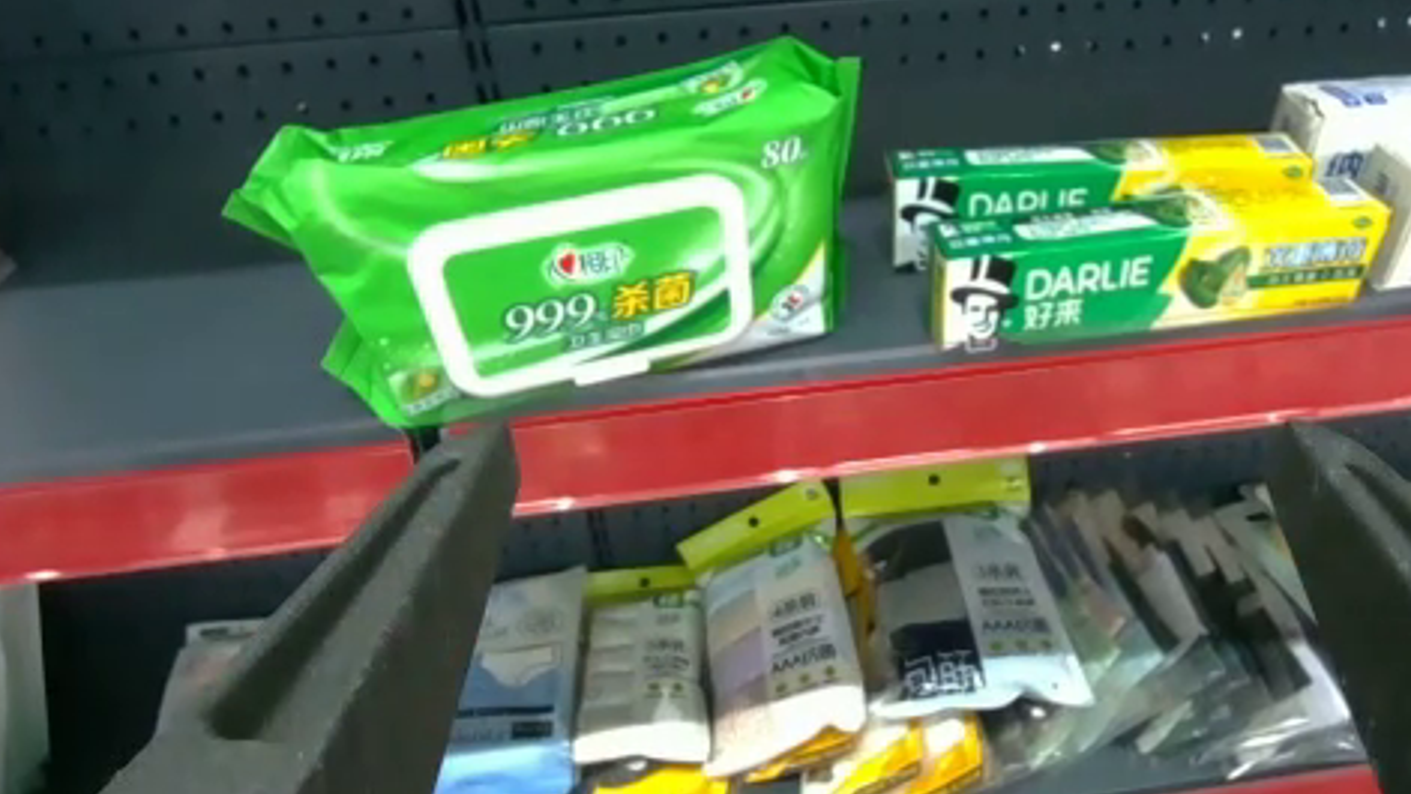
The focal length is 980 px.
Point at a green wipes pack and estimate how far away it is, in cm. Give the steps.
Pixel: (570, 235)
Edges: (323, 282), (839, 188)
Size in the image = sqrt((839 - 323)**2 + (282 - 188)**2) = 524 px
Physical size ~ 18.9 cm
Distance from the camera = focal length * physical size / size in the image = 980 * 18.9 / 524 = 35.3 cm
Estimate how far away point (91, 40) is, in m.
0.549
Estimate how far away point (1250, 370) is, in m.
0.449
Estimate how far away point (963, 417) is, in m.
0.433
